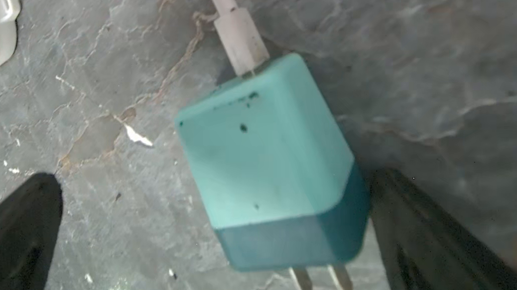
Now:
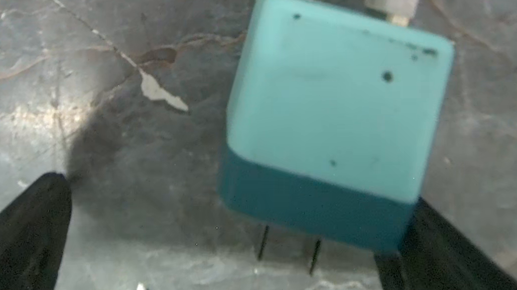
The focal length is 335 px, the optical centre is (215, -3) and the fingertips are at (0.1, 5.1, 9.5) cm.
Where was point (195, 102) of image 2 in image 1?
[154, 139]
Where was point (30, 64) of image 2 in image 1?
[83, 130]
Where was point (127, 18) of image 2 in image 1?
[109, 94]
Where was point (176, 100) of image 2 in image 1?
[145, 139]
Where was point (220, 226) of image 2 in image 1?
[197, 227]
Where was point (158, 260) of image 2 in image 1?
[172, 252]
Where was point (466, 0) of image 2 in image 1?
[280, 23]
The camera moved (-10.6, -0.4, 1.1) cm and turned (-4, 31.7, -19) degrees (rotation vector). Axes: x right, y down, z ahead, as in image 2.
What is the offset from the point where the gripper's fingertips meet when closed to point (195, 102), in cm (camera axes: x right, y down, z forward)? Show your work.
Match in image 1: (154, 139)
Lens distortion: small
Corrected for the turn = (154, 139) rotated by (4, -31.7, 19) degrees = (-140, 84)
Parallax in x = -140 − 195 = -335 px
Pixels from centre = -140 − 215 = -355 px
Depth = (focal length × move right − pixels from centre × move ahead) ÷ parallax = (335 × (-10.6) − (-355) × 1.1) ÷ (-335) = (-3551 − (-390.5)) ÷ (-335) = -3160.5 ÷ (-335) = 9.4 cm
Right of the camera ≈ -0.6 cm
Down from the camera ≈ 2.8 cm
Offset = (right, down, depth) − fingertips = (-0.6, 2.8, 9.4) − (0.1, 5.1, 9.5) = (-0.7, -2.3, -0.1) cm
Between the fingers? no
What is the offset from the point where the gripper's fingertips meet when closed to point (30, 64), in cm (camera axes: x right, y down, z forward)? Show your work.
Match in image 1: (83, 130)
Lens distortion: small
Corrected for the turn = (83, 130) rotated by (4, -31.7, 19) degrees = (-287, 54)
Parallax in x = -287 − 30 = -317 px
Pixels from centre = -287 − 215 = -502 px
Depth = (focal length × move right − pixels from centre × move ahead) ÷ parallax = (335 × (-10.6) − (-502) × 1.1) ÷ (-317) = (-3551 − (-552.2)) ÷ (-317) = -2998.8 ÷ (-317) = 9.5 cm
Right of the camera = (x − centre x) × depth ÷ focal length = (30 − 215) × 9.5 ÷ 335 = -5.2 cm
Down from the camera = (y − centre y) × depth ÷ focal length = (64 − (-3)) × 9.5 ÷ 335 = 1.9 cm
Offset = (right, down, depth) − fingertips = (-5.2, 1.9, 9.5) − (0.1, 5.1, 9.5) = (-5.3, -3.2, 0.0) cm
Between the fingers? no
